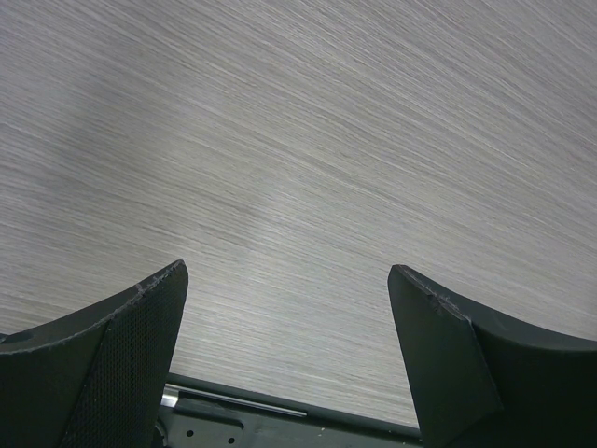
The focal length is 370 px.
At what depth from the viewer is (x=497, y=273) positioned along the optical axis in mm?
429

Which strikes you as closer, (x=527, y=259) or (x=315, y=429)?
(x=315, y=429)

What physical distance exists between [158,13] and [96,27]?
0.049 m

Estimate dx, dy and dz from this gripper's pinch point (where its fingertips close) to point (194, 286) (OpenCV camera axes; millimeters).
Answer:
(-90, 35, 176)

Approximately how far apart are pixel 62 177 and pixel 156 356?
0.778 ft

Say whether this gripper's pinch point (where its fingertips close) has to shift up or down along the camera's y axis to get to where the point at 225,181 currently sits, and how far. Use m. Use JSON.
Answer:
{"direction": "up", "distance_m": 0.058}

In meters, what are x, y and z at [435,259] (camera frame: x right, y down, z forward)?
(0.149, 0.036, 0.400)

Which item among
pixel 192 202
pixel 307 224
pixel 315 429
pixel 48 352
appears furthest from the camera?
pixel 315 429

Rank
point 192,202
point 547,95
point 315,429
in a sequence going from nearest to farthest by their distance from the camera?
point 192,202
point 315,429
point 547,95

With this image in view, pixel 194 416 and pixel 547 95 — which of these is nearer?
pixel 194 416

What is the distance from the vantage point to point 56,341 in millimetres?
72

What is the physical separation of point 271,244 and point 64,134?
19.0 cm

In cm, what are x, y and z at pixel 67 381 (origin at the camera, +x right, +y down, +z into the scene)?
(-4.4, 3.0, 6.9)

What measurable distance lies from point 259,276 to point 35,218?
187 millimetres

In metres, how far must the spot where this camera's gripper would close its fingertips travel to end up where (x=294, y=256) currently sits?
0.202

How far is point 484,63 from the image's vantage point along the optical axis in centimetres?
39.6

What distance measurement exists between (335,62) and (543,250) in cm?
34.2

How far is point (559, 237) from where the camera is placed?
0.455m

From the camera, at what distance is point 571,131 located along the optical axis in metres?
0.444

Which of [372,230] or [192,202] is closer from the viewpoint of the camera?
[192,202]

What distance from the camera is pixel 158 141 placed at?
0.305 metres

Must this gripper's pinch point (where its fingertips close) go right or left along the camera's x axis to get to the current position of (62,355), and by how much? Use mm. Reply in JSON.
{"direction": "left", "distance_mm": 41}

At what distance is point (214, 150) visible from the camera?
0.319 m

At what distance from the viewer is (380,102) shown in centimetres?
36.3

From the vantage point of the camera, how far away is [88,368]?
3.00 inches

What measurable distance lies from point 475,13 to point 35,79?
42.0 centimetres

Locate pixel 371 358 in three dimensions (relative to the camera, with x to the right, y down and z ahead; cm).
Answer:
(7.7, 14.1, 38.8)
